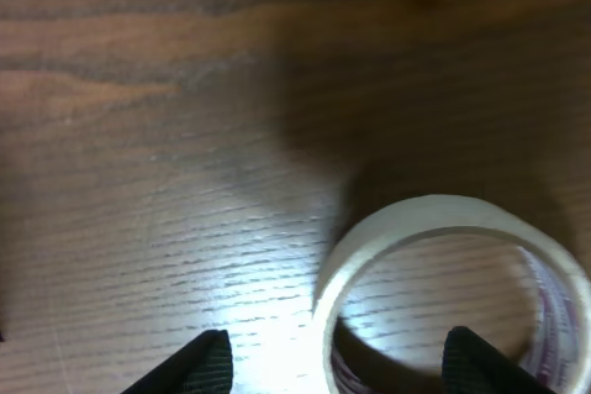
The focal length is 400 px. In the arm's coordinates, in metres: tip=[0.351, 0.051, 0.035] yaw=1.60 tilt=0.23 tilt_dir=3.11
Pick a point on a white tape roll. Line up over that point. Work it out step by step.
White tape roll: at (563, 357)
Going straight down, the gripper lands at: (334, 316)
Gap right in the image ≈ 0.076 m
Gap up in the image ≈ -0.020 m
Image right, in the arm's axes = (cos(yaw), sin(yaw)) = (cos(1.60), sin(1.60)) = (-0.029, 1.000)
Image up, in the arm's axes = (-sin(yaw), cos(yaw)) = (-1.000, -0.029)
Move = gap right * image right + gap up * image up = 0.076 * (-0.029, 1.000) + (-0.020) * (-1.000, -0.029) = (0.018, 0.077) m
Goal = tip + move = (0.351, 0.051) + (0.018, 0.077) = (0.369, 0.128) m
Length of the move = sqrt(0.018^2 + 0.077^2) = 0.079 m
Lined up before moving (within 0.02 m)? 0.079 >= 0.02, so no
